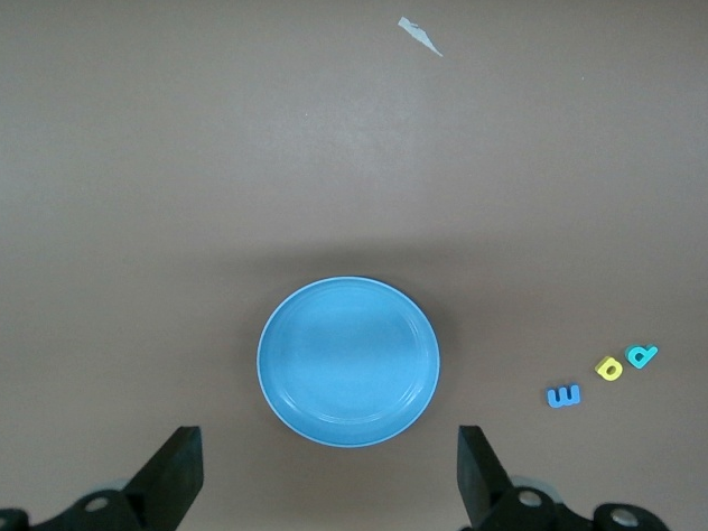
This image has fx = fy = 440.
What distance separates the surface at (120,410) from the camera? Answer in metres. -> 0.504 metres
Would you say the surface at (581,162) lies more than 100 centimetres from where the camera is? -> Nope
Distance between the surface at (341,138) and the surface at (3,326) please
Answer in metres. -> 0.432 metres
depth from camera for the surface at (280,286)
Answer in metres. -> 0.478 metres
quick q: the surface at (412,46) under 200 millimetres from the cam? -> Nope
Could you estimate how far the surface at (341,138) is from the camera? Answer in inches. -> 17.7 inches
